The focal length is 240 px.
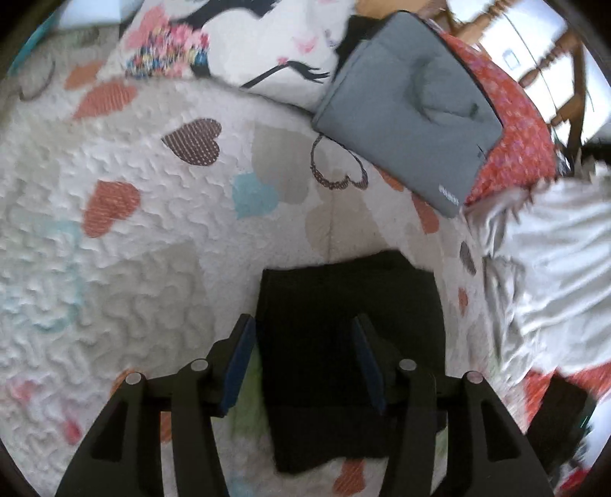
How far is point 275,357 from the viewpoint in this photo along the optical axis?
0.541 feet

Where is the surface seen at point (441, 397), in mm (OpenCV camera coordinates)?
(48, 49, 61)

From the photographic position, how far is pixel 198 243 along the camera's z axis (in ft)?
0.605

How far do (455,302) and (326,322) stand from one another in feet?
1.006

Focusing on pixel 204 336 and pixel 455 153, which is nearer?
pixel 204 336

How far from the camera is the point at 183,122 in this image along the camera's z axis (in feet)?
0.709

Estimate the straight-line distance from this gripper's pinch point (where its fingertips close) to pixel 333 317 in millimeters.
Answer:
61

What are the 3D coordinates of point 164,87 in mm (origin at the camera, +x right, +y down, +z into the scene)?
(-189, -229, 211)

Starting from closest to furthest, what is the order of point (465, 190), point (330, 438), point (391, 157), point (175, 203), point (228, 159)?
point (330, 438), point (175, 203), point (228, 159), point (391, 157), point (465, 190)

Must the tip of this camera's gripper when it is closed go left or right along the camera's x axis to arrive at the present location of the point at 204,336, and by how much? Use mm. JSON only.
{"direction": "left", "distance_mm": 74}

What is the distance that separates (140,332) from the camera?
0.132m

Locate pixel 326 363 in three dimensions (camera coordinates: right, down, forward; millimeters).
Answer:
(17, 82, 167)

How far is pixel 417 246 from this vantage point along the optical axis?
33.8cm

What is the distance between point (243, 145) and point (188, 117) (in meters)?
0.083

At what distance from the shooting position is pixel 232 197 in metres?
0.218

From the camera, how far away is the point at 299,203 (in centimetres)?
25.4

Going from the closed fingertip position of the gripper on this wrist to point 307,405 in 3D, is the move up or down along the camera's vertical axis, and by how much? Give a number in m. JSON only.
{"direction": "down", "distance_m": 0.077}

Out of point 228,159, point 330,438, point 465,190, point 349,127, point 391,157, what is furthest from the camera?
point 465,190

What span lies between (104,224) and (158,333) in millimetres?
104

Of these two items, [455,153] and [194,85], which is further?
[455,153]

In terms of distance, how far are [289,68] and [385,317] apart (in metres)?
0.329

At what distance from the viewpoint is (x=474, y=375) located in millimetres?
61

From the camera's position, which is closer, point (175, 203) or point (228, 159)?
point (175, 203)

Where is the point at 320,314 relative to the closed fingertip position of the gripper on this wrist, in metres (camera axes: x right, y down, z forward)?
(0.013, 0.011, 0.053)

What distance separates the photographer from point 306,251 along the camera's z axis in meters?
0.233

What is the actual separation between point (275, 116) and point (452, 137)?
332 millimetres

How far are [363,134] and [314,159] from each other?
107 millimetres
